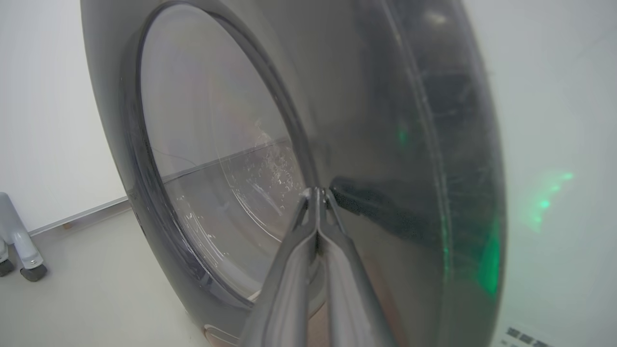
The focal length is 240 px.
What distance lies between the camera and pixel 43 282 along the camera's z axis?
0.60m

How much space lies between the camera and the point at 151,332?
0.52 meters

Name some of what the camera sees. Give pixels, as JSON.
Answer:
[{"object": "glass dome", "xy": [217, 159]}]

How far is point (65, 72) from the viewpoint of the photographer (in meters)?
0.67

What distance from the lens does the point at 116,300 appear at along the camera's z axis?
574mm

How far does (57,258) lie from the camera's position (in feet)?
2.23

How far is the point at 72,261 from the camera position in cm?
67.1

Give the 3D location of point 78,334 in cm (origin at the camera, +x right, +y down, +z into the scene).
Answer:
(-50.9, 35.9, 49.6)

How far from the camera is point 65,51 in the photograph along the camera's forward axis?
64.9 centimetres

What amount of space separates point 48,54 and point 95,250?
58.9 cm

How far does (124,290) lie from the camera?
601mm

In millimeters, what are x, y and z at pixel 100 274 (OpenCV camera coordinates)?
(-575, 283, 642)
